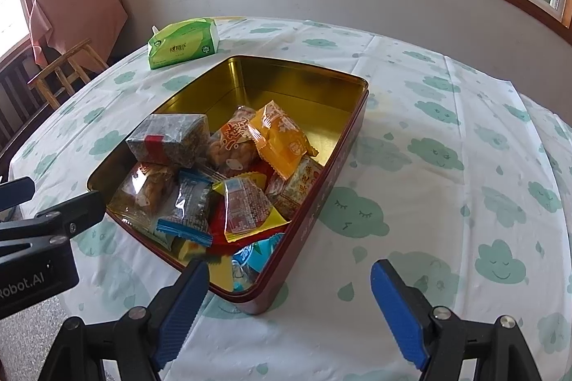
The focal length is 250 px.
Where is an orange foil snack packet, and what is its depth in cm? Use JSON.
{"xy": [280, 142], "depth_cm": 17.5}
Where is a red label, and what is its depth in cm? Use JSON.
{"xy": [153, 142], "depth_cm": 16.7}
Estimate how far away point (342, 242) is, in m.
0.185
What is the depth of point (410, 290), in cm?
8.3
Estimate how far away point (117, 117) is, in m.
0.307
